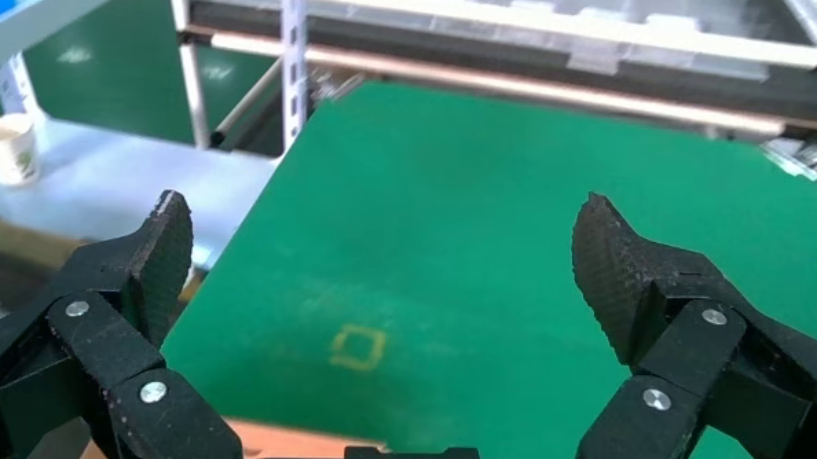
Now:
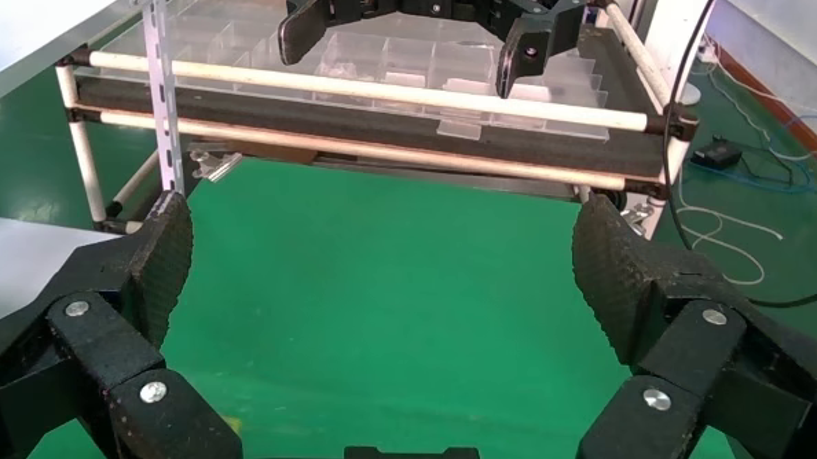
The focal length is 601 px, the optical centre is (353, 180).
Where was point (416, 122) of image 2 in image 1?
[543, 55]
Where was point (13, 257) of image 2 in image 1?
[133, 170]
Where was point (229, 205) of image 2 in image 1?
[348, 126]
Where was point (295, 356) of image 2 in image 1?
[435, 276]
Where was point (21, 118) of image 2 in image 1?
[120, 55]
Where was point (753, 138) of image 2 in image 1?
out of view
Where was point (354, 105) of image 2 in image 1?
[475, 33]
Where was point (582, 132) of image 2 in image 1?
[735, 70]
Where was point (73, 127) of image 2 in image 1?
[184, 50]
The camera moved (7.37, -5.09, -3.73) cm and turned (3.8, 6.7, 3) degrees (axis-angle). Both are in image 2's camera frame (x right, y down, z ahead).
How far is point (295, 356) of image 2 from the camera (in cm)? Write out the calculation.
In image 1: (435, 276)
Lens distortion: small
Corrected for the turn = (435, 276) rotated by (-3.8, -6.7, -3) degrees = (371, 314)
Disparity in x = 371 − 295 = 76 px
Pixels from centre = 371 − 353 = 18 px
Depth = (focal length × move right − pixels from centre × move ahead) ÷ disparity = (601 × 7.37 − 18 × (-3.73)) ÷ 76 = (4429.37 − (-67.14)) ÷ 76 = 4496.51 ÷ 76 = 59.2 cm
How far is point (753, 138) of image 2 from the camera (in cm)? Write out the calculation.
In image 1: out of view, so can't triangulate
Depth by eye ≈ 259.6 cm
